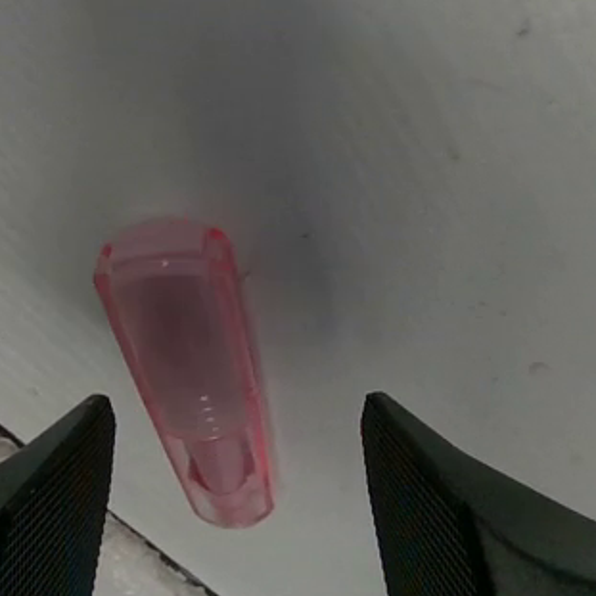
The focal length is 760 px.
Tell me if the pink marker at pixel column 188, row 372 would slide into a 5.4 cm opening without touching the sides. Yes
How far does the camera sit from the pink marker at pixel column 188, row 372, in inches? It's about 6.1 in away.
